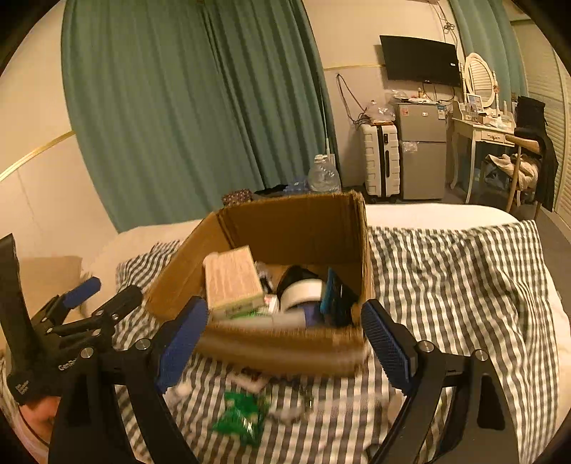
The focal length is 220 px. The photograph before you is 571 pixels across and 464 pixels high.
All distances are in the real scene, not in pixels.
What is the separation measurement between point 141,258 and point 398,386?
0.630 m

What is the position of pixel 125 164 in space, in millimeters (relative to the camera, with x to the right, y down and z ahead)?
(-836, -396, 878)

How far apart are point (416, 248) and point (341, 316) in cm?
22.1

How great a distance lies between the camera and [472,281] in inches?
10.22

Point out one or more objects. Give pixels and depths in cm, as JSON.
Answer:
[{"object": "grey-and-white checked bedspread", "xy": [464, 286], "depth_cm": 26.7}, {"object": "open brown cardboard box", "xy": [286, 228], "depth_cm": 38.6}, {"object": "tan rectangular carton", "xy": [234, 277], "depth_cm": 29.0}, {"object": "crinkled green plastic packet", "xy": [243, 416], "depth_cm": 21.3}, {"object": "teal curtains", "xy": [178, 107], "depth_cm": 118.3}]

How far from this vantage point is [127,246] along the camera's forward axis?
27.66 inches

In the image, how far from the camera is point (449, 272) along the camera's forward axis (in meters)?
0.296

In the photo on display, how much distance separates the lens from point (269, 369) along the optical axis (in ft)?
0.804

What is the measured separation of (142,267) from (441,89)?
2345mm

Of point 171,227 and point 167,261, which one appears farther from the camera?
point 171,227

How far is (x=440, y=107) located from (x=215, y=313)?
184.0cm

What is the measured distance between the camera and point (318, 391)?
0.239 meters

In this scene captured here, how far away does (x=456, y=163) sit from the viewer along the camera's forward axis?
1449mm

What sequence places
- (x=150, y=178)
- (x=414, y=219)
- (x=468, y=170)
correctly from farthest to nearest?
(x=468, y=170) > (x=150, y=178) > (x=414, y=219)

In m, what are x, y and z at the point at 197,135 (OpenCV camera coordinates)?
(-0.644, -0.765, 1.390)

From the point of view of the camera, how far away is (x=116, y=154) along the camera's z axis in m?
0.812

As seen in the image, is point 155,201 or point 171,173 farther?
point 171,173

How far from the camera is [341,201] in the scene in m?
0.325
